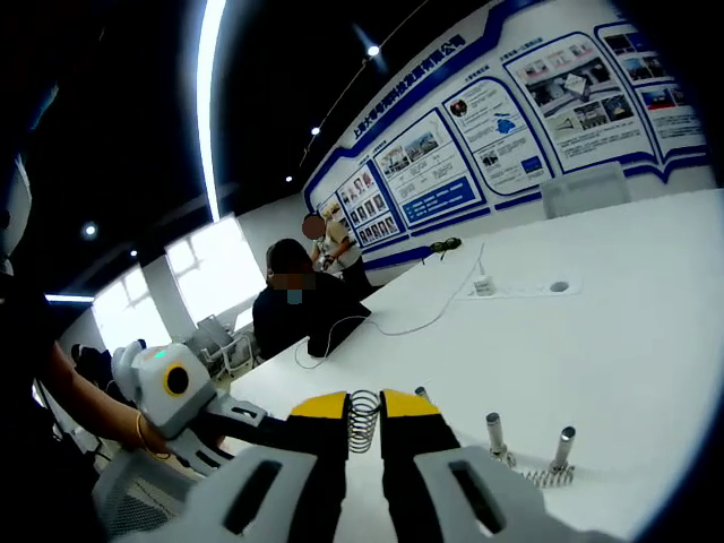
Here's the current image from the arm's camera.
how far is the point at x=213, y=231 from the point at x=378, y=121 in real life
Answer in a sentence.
Measured point to point, the point at x=378, y=121 and the point at x=213, y=231 are 12.1 ft apart.
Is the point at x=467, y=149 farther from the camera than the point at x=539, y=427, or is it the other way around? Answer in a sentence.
Out of the point at x=467, y=149 and the point at x=539, y=427, the one further from the camera is the point at x=467, y=149.
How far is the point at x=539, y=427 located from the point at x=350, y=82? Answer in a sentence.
The 3D distance between the point at x=539, y=427 and the point at x=350, y=82 comes to 10.9 ft.
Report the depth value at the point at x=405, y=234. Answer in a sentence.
Seen from the camera, the point at x=405, y=234 lies at a depth of 10.4 ft.
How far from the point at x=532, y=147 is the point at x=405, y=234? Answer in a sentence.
The estimated distance from the point at x=532, y=147 to the point at x=405, y=234 is 6.6 ft.
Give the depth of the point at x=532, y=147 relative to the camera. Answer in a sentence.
The range from the camera to the point at x=532, y=147 is 4.5 ft.
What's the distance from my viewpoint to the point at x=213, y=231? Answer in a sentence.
The range from the camera to the point at x=213, y=231 is 13.0 ft.
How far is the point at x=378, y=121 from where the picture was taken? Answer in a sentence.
The distance from the camera to the point at x=378, y=121 is 8.0 ft.
